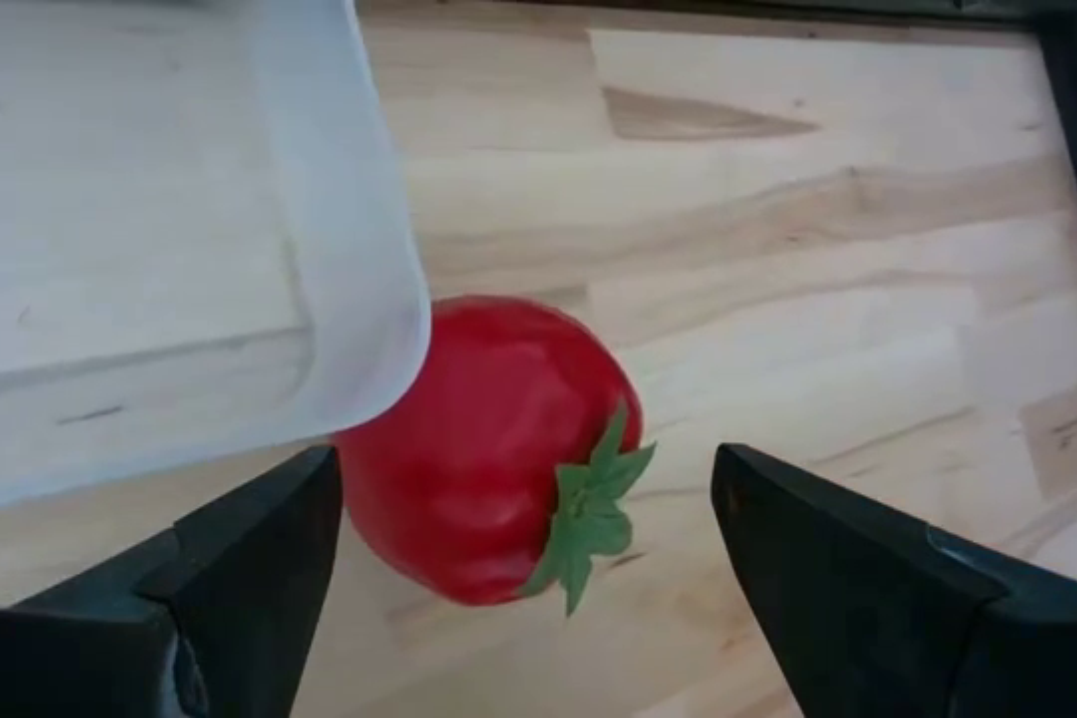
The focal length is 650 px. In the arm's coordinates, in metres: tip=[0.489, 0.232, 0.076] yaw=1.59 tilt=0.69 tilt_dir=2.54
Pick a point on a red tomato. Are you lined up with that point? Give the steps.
Red tomato: pixel (493, 449)
Going straight down, the gripper lands at: (502, 480)
Gap right in the picture ≈ -0.002 m
Gap up in the picture ≈ 0.006 m
Picture right, in the arm's axes = (cos(yaw), sin(yaw)) = (cos(1.59), sin(1.59)) = (-0.019, 1.000)
Picture up, in the arm's axes = (-sin(yaw), cos(yaw)) = (-1.000, -0.019)
Move = gap right * picture right + gap up * picture up = -0.002 * (-0.019, 1.000) + 0.006 * (-1.000, -0.019) = (-0.006, -0.002) m
Goal = tip + move = (0.489, 0.232) + (-0.006, -0.002) = (0.483, 0.230) m
Distance to move = sqrt((-0.006)^2 + (-0.002)^2) = 0.006 m
Lined up (within 0.02 m)? 0.006 < 0.02, so yes
